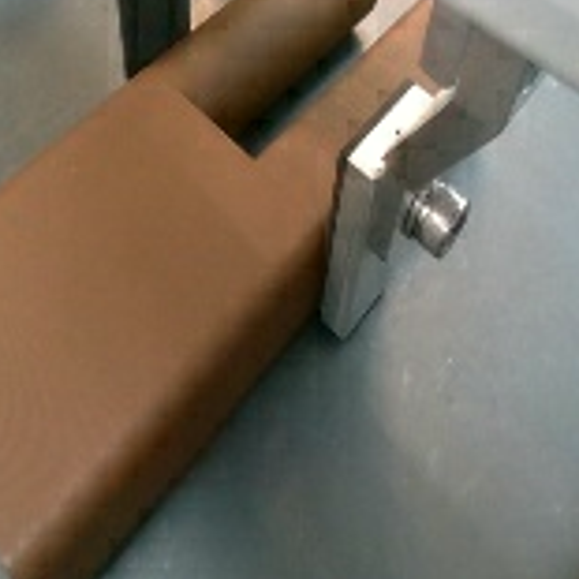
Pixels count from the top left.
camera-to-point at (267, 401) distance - 12.8 cm
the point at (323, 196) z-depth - 13.3 cm
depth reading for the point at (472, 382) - 13.6 cm
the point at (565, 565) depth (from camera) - 11.9 cm
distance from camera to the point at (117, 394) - 10.7 cm
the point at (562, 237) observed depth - 15.8 cm
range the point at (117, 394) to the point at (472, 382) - 7.8 cm
